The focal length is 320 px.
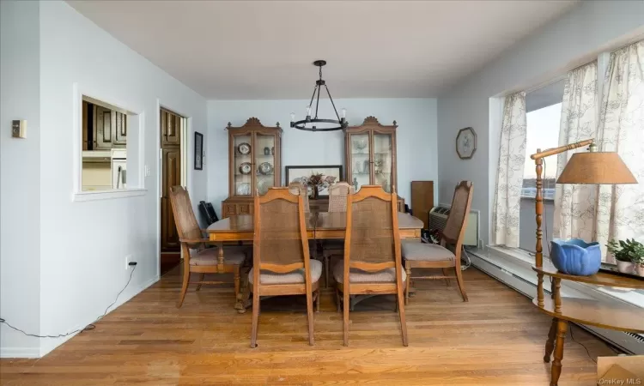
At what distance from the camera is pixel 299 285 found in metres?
2.14

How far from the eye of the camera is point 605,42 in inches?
83.5

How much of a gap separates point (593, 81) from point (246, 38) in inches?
108

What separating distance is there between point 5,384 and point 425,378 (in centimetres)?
224

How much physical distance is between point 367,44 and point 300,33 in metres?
0.64

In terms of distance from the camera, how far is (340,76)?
12.7 ft

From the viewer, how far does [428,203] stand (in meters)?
4.91

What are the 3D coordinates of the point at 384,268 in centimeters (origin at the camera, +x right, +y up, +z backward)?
(40, -49, -210)

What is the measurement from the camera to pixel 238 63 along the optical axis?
3.38 meters

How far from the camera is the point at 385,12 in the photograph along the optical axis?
2365 mm

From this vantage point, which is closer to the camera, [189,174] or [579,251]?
[579,251]

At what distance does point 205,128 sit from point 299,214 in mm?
3536

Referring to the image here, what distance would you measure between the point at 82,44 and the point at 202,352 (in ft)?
7.68

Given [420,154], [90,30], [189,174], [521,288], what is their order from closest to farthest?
[90,30]
[521,288]
[189,174]
[420,154]

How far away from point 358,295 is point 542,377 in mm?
1322

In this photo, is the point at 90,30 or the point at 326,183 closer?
the point at 90,30

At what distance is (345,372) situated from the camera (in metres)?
1.80

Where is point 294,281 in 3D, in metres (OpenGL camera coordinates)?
(-0.18, -0.59, -2.15)

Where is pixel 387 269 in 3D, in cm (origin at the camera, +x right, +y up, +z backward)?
(45, -52, -219)

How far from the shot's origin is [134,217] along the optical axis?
9.96 ft

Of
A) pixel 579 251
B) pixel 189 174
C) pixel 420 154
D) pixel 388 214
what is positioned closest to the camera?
pixel 579 251

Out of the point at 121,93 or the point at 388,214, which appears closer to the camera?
the point at 388,214

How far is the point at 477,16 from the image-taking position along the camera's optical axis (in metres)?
2.45
